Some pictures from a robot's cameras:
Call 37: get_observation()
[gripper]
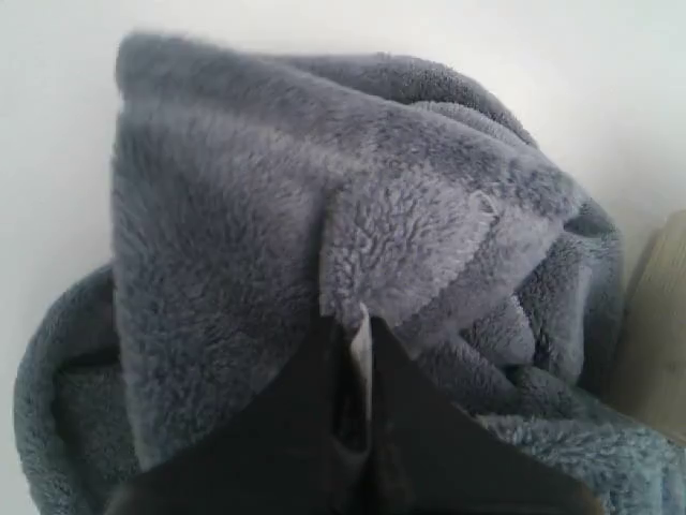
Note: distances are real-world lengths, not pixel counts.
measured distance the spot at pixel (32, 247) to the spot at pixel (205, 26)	12.8cm
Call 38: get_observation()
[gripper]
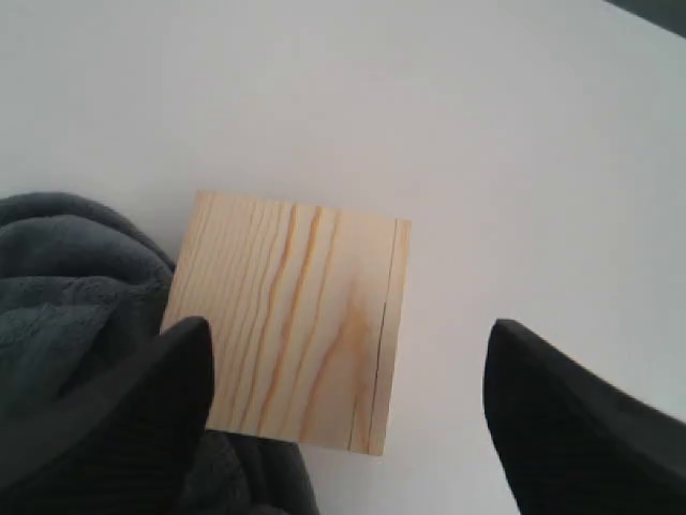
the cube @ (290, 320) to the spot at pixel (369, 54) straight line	18.2cm
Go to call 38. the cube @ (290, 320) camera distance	16.5cm
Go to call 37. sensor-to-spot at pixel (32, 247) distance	23.8cm
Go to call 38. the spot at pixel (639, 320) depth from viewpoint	24.0cm
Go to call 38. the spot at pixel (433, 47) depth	29.0cm
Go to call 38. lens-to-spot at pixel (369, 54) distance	29.3cm
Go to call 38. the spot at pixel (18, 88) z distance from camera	30.6cm
